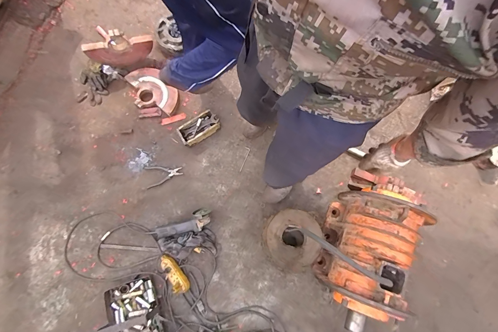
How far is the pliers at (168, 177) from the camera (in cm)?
134.0
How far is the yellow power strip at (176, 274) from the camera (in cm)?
119.4
